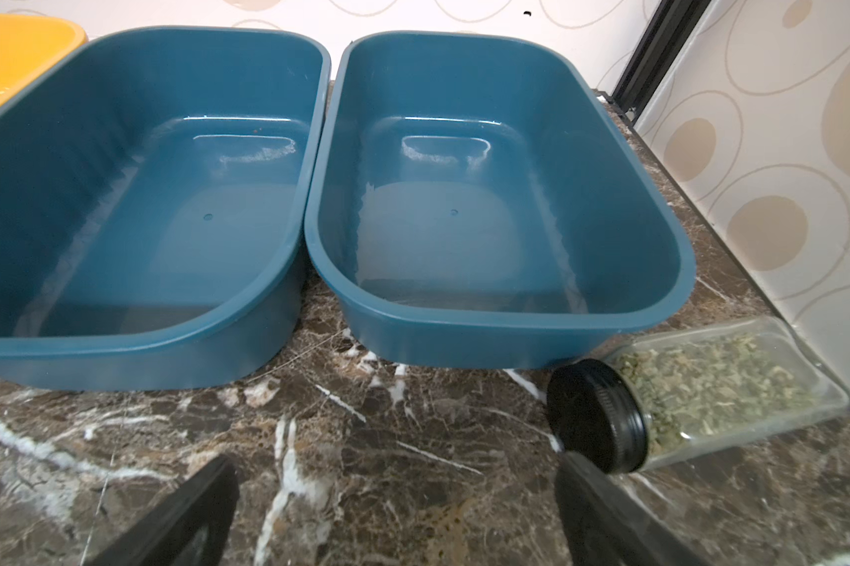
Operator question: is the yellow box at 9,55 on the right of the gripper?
No
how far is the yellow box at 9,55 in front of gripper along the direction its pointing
~0.228 m
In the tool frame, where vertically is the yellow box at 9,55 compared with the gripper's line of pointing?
Up: 0.118 m
